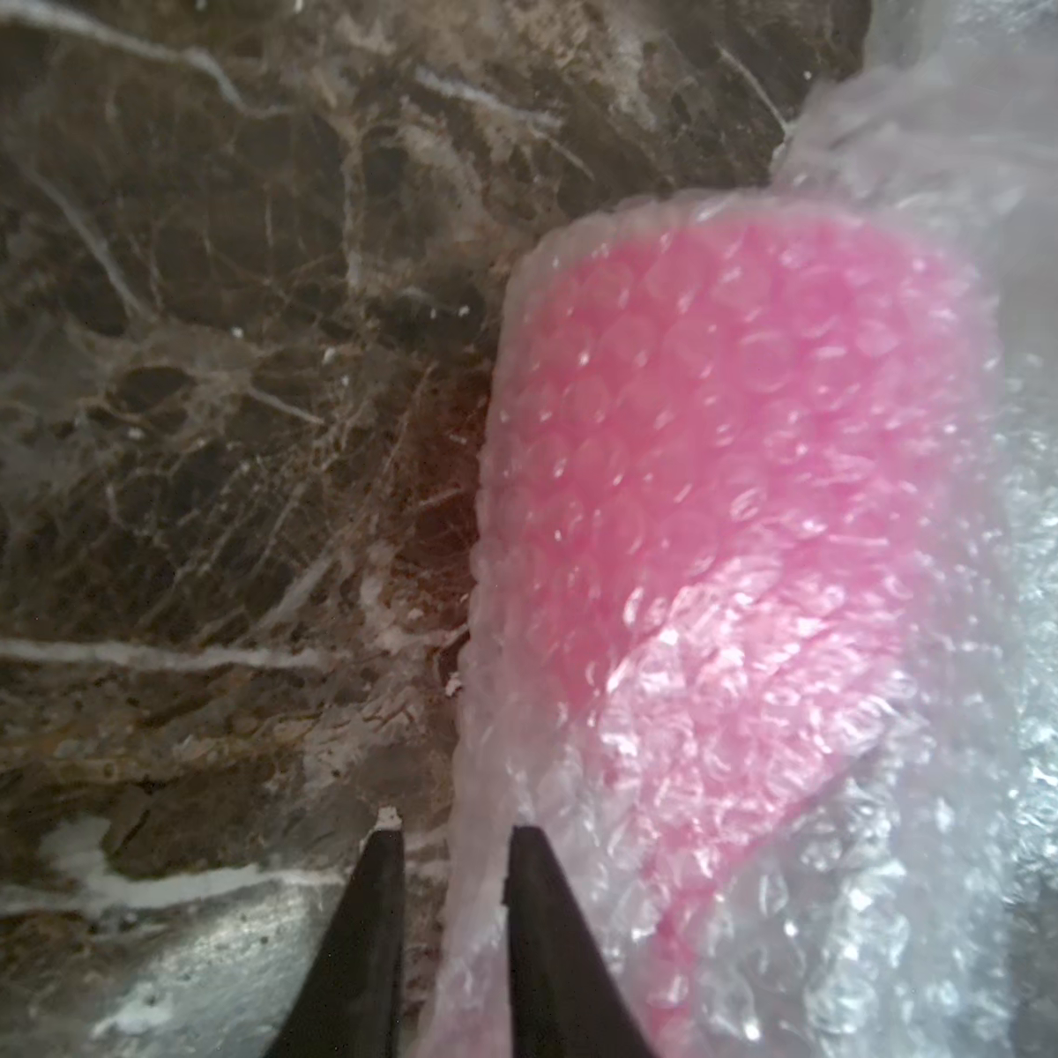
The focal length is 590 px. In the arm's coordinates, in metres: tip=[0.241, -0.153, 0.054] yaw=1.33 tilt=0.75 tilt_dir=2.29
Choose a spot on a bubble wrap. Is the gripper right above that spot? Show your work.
Bubble wrap: at (853, 758)
Going straight down, the gripper lands at: (362, 788)
Error right in the picture ≈ 0.071 m
Error up in the picture ≈ 0.011 m
Picture right, in the arm's axes = (cos(yaw), sin(yaw)) = (cos(1.33), sin(1.33)) = (0.238, 0.971)
Picture up, in the arm's axes = (-sin(yaw), cos(yaw)) = (-0.971, 0.238)
Move = error right · picture right + error up · picture up = 0.071 · (0.238, 0.971) + 0.011 · (-0.971, 0.238) = (0.006, 0.072) m
New position = tip + move = (0.241, -0.153) + (0.006, 0.072) = (0.247, -0.081) m
Length of the move = √(0.006² + 0.072²) = 0.072 m
Lined up (within 0.02 m)? 0.072 ≥ 0.02, so no
